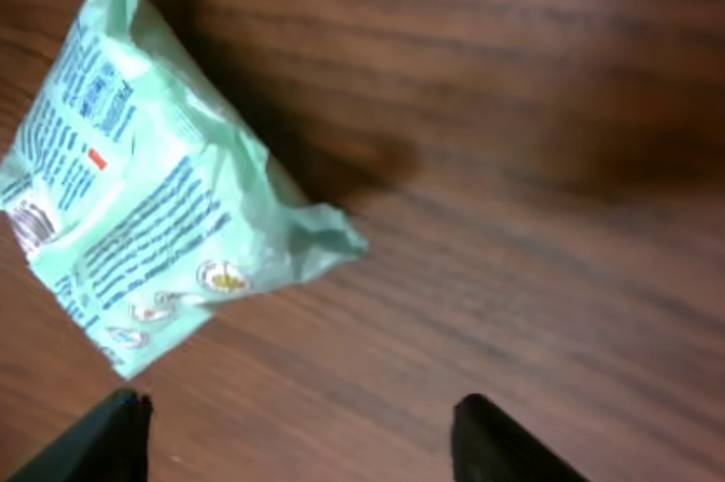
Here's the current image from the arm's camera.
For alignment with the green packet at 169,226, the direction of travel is left.
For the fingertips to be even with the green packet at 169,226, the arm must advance 41mm.
